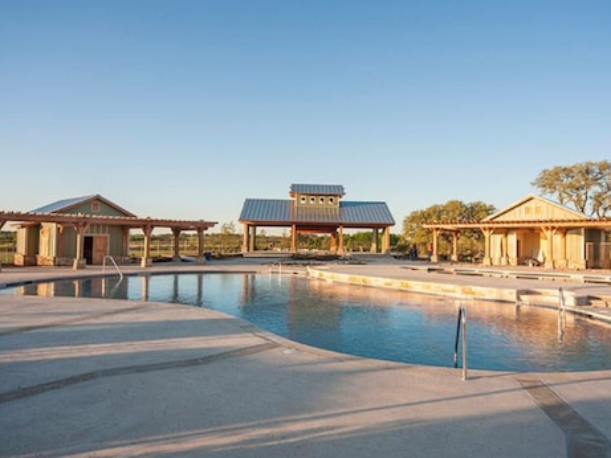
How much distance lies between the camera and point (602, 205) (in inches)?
1434

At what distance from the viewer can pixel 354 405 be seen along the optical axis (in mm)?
4213

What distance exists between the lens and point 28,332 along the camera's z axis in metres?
7.89

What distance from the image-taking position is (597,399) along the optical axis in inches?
169

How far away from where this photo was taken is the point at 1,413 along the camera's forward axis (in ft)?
13.7

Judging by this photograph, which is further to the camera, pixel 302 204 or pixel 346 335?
pixel 302 204

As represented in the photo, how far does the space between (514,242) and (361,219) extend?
12448 mm

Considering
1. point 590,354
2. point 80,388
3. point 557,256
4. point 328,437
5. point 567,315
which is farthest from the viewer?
point 557,256

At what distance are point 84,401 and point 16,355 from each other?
2.65 m

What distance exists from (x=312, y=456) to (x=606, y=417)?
2.84 m

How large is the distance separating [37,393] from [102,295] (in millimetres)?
10271

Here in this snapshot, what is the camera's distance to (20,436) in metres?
3.67

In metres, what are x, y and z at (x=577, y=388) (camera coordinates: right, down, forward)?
(3.12, 1.83, 4.65)

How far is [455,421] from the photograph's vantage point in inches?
150

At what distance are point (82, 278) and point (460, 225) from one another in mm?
21419

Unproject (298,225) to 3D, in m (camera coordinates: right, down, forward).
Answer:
(-0.47, -0.27, 35.60)

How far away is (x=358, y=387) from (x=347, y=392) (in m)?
0.23

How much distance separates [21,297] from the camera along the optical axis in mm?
12715

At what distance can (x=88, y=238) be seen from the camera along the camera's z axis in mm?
26617

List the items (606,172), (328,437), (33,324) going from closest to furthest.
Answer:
(328,437) < (33,324) < (606,172)

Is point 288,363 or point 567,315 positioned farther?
point 567,315

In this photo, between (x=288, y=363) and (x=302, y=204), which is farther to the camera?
(x=302, y=204)

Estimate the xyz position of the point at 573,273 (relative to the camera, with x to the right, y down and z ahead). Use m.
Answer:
(13.91, 2.31, 21.01)
